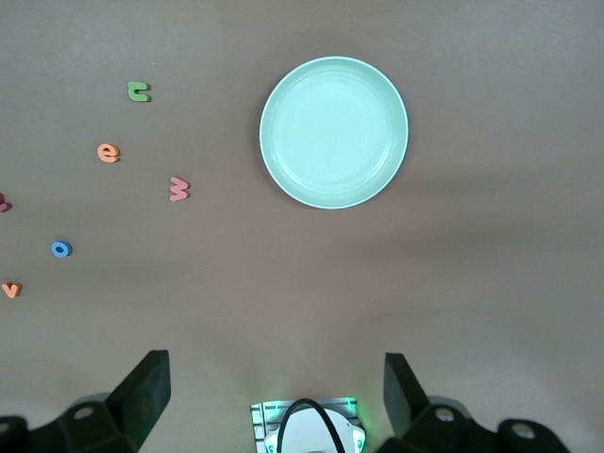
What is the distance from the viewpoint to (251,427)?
68.1 cm

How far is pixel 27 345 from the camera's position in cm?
61.0

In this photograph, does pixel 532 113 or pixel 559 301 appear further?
pixel 559 301

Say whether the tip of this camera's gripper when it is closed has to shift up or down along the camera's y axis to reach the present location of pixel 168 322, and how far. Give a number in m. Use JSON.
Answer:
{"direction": "down", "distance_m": 0.096}

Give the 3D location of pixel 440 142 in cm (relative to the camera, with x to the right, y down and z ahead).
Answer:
(19.2, -12.0, 51.4)

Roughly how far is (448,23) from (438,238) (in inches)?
11.66

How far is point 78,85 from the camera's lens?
0.477 metres

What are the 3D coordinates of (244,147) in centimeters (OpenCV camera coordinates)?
(-8.3, -11.2, 51.0)

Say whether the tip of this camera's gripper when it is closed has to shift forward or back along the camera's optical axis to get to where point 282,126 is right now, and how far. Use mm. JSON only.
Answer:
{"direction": "forward", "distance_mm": 330}

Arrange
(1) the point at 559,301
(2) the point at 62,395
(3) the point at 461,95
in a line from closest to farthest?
1. (3) the point at 461,95
2. (1) the point at 559,301
3. (2) the point at 62,395

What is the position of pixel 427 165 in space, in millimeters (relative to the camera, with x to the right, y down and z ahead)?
(178, -90, 524)

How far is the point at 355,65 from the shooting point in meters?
0.462

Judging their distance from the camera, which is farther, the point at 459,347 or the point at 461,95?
the point at 459,347

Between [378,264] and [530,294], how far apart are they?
0.866 feet

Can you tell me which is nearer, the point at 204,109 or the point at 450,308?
the point at 204,109

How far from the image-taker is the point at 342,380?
649mm

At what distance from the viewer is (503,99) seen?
496mm

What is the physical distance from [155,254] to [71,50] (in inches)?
11.56

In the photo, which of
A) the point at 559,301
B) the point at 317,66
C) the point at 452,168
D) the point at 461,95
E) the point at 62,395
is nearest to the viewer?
the point at 317,66

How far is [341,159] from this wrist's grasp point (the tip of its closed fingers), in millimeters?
388

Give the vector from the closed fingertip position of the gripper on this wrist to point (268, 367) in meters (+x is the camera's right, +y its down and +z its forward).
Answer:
(-0.052, 0.184, 0.472)

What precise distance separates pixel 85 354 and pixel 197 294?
23.3 centimetres

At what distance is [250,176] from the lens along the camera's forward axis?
20.64 inches

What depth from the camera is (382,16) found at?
1.508 feet

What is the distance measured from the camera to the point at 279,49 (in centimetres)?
47.0

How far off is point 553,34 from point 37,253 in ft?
2.605

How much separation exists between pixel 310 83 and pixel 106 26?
26.6 centimetres
